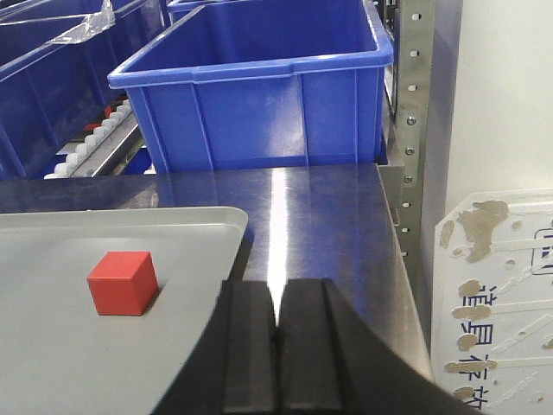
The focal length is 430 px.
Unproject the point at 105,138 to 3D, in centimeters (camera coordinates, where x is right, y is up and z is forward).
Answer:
(-33.6, 10.4, 83.8)

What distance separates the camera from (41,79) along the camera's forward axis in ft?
2.361

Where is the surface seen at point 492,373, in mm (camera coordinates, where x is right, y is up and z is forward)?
(457, -388, 924)

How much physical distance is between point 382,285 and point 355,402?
0.929 ft

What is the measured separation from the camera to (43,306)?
0.350 meters

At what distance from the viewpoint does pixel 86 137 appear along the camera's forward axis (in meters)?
0.816

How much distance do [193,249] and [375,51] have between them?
30.5cm

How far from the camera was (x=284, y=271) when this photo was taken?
367 mm

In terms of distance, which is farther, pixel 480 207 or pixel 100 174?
pixel 480 207

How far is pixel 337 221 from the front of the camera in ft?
1.428

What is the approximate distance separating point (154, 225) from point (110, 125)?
1.625ft

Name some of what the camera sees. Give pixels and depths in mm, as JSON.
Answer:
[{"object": "patchy white panel", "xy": [501, 295], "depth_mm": 848}, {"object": "perforated post", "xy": [414, 104], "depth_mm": 658}]

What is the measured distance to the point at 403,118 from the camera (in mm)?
669

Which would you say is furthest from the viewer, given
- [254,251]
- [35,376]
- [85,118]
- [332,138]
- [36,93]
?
[85,118]

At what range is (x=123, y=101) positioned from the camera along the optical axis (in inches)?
38.82

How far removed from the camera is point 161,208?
1.481 feet

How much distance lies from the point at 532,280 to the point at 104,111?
93.4 cm

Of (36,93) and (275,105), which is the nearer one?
(275,105)
